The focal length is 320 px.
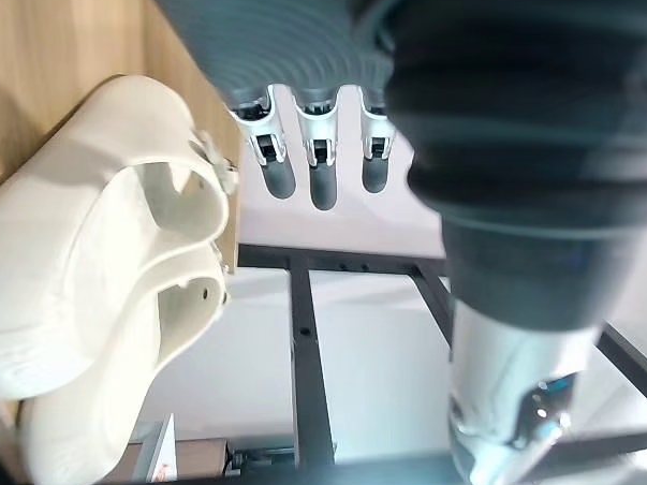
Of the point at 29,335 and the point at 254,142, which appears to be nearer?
the point at 29,335

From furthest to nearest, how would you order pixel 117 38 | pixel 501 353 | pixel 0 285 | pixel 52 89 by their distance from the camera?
1. pixel 117 38
2. pixel 52 89
3. pixel 0 285
4. pixel 501 353

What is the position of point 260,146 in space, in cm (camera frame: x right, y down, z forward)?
(-2.7, -4.1, 14.0)

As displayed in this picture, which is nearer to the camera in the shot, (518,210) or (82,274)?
(518,210)

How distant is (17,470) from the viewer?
0.124m

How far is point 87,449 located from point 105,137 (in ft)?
0.435

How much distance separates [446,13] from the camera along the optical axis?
0.045m

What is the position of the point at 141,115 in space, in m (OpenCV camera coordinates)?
(-0.095, -0.066, 0.175)

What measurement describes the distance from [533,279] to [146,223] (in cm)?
19.3

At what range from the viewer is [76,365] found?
11.7 centimetres

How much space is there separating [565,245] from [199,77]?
0.276 m

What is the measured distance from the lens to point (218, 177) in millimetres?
199

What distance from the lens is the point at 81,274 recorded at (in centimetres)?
11.8

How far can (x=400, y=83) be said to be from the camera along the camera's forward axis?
0.185 feet

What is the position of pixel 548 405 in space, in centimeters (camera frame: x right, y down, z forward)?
(4.2, 3.1, 5.9)

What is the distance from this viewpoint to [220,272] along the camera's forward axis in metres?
0.236

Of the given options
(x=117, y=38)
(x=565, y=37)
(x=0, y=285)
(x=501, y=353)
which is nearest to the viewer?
(x=565, y=37)

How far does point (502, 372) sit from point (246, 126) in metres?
0.115

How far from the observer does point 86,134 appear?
0.478ft

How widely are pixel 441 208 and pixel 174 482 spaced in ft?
0.648

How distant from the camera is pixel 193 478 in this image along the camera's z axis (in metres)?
0.172

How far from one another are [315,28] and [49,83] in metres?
0.137

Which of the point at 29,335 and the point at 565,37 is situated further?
the point at 29,335
